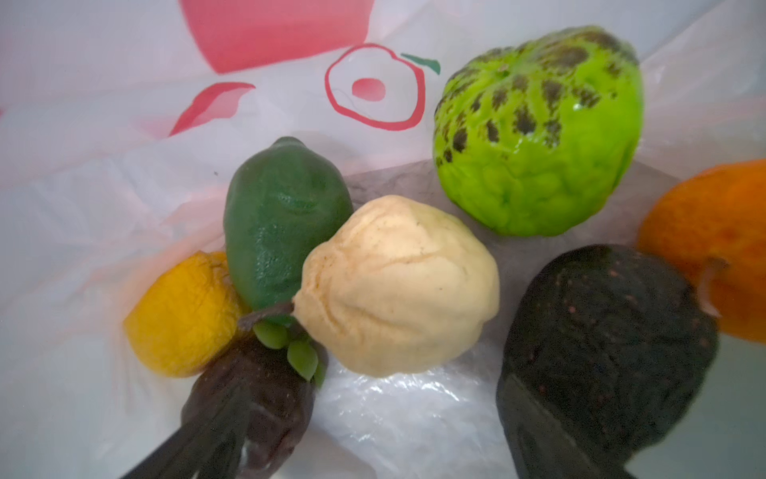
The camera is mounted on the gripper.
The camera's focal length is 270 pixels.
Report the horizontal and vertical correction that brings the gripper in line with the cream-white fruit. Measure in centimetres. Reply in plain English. To face the cream-white fruit head-on, the hand should translate 0.8 cm to the right and 3.4 cm up.
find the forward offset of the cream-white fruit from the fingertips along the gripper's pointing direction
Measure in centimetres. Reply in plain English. The approach-axis offset between the TCP and the cream-white fruit is 1.0 cm.
